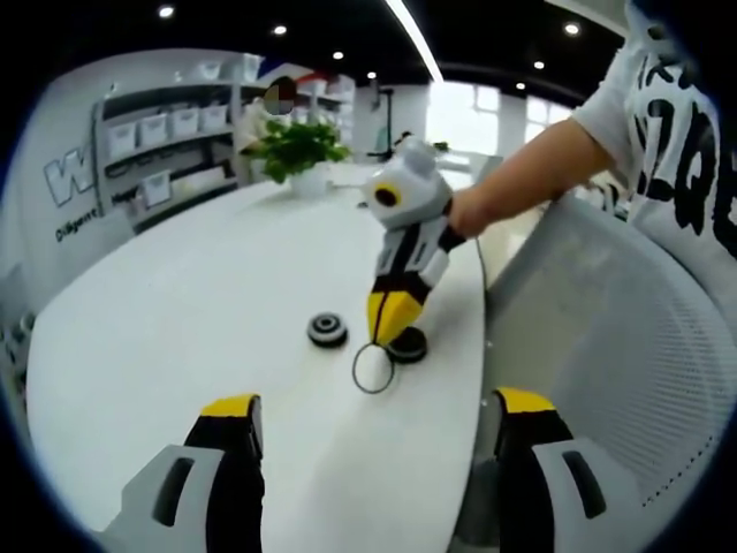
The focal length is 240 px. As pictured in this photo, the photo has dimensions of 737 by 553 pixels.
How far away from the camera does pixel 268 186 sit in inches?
43.45

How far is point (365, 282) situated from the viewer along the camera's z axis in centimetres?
35.8

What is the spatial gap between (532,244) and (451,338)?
172mm

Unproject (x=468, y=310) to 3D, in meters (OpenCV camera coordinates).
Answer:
(0.124, 0.036, 0.307)

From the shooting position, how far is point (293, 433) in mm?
167

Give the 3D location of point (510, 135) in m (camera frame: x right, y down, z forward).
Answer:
(2.564, -2.777, 3.474)

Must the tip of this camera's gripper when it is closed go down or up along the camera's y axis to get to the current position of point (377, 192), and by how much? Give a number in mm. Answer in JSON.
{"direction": "up", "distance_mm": 144}

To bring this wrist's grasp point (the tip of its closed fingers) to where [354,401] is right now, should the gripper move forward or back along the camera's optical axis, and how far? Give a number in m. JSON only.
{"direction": "forward", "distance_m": 0.083}

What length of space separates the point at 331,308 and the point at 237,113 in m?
2.57

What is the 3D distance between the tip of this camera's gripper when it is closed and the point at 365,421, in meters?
0.09

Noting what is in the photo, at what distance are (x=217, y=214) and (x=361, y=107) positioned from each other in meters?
4.34

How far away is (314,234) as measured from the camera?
51.8 cm

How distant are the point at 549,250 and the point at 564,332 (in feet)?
0.36

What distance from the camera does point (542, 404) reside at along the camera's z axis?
0.07 metres

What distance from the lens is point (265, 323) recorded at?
27.9cm

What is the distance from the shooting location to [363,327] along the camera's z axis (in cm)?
27.9

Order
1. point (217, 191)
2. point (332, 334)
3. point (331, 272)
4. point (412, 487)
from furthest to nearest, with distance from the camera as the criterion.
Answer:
point (217, 191) → point (331, 272) → point (332, 334) → point (412, 487)

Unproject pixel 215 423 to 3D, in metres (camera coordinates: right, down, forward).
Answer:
(-0.057, 0.051, 0.064)

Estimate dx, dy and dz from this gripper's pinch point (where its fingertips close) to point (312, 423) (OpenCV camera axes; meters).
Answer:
(-0.055, 0.059, 0.062)

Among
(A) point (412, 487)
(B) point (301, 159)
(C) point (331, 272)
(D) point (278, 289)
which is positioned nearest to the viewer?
(A) point (412, 487)

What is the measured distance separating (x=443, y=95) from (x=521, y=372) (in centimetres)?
503.4

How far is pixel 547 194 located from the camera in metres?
0.24

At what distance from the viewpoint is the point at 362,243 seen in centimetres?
47.5

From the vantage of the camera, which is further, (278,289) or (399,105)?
(399,105)

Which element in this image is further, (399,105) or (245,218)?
(399,105)

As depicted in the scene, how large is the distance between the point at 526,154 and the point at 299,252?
0.40 m

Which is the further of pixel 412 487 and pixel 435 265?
pixel 435 265
